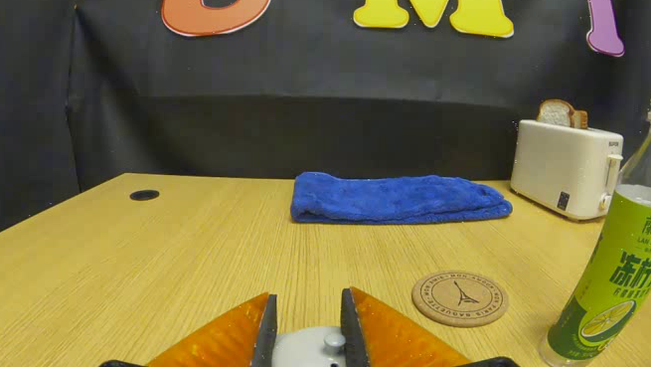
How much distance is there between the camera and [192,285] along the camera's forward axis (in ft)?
0.86

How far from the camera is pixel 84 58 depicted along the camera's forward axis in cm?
57.5

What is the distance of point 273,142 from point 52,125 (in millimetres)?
572

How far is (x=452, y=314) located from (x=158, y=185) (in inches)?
22.25

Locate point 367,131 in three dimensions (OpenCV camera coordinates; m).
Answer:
(0.080, -0.110, 0.588)

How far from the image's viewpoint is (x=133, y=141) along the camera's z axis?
0.64m

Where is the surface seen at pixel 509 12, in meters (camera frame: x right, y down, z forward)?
(0.398, -0.400, 0.495)

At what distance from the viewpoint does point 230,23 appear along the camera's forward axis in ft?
1.86

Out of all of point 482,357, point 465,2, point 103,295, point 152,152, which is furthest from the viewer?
point 152,152

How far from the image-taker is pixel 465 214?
42.4 centimetres

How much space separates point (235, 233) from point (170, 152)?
0.37 meters

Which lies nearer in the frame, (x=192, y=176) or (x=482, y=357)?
(x=482, y=357)

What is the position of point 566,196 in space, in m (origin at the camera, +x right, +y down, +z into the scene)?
(0.377, 0.029, 0.393)

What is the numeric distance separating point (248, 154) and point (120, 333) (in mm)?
484

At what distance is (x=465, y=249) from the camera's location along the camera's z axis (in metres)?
0.34

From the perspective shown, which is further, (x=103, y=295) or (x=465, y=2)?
(x=465, y=2)

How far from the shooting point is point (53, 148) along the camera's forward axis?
563 millimetres

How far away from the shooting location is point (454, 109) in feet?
1.83

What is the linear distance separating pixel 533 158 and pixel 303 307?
477mm

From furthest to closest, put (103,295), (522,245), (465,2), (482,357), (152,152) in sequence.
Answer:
(152,152) > (465,2) > (522,245) > (103,295) > (482,357)

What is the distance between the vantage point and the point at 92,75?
0.60 metres

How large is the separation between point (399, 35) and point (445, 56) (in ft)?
0.33

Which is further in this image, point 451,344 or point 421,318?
point 421,318
